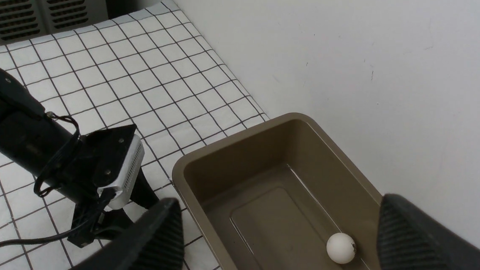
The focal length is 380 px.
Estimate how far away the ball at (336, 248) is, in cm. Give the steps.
Actual size ≈ 4.0 cm
Edges: (326, 248), (356, 248)
Size in pixels = 356 - 326 = 30 px
Depth = focal length · actual size / size in pixels = 380 · 4.0 / 30 = 50.7 cm
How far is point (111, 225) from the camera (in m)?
0.438
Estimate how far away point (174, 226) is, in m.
0.107
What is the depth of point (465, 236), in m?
0.434
